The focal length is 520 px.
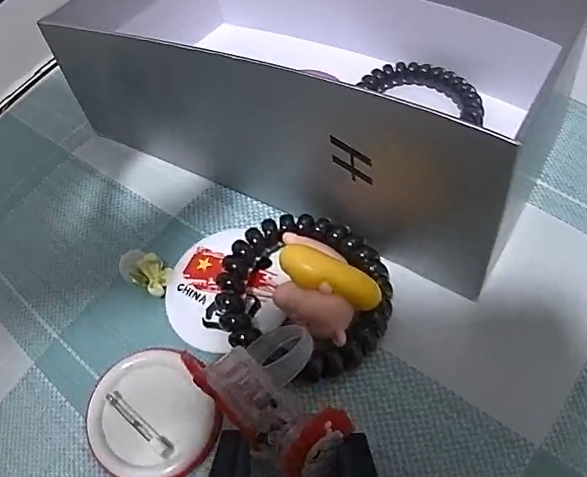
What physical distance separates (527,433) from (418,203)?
6.8 cm

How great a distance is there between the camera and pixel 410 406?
0.425 feet

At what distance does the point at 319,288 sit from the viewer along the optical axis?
0.427ft

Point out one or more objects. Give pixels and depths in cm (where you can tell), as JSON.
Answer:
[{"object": "China flag badge", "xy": [198, 278], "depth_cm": 15.8}, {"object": "clear plastic toy ring", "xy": [273, 404]}, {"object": "yellow hat", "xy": [326, 278], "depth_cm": 12.9}]

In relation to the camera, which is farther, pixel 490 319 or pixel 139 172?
pixel 139 172

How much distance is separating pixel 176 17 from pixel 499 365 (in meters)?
0.210

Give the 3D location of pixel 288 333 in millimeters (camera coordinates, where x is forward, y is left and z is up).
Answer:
(128, 1, -24)

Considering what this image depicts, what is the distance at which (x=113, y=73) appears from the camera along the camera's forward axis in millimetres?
170

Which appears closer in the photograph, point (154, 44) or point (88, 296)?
point (154, 44)

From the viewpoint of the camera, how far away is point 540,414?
122 mm

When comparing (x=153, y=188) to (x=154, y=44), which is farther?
(x=153, y=188)

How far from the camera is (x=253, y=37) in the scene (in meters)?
0.246

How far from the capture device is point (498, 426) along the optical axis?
122 mm

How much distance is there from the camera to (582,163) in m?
0.173

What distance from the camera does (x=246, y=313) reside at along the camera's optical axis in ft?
0.471

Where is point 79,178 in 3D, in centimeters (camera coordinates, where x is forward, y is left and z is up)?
(20.5, 9.0, 2.7)

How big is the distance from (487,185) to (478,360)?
0.173ft
